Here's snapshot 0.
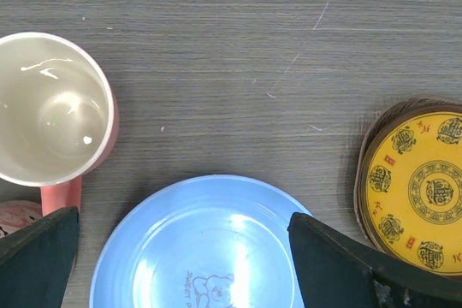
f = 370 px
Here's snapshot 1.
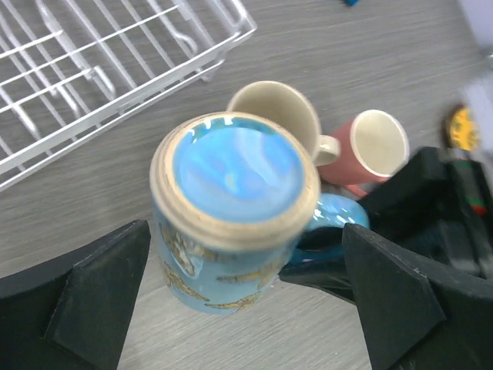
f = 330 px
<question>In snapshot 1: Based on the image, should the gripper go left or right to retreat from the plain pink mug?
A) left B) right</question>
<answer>A)</answer>
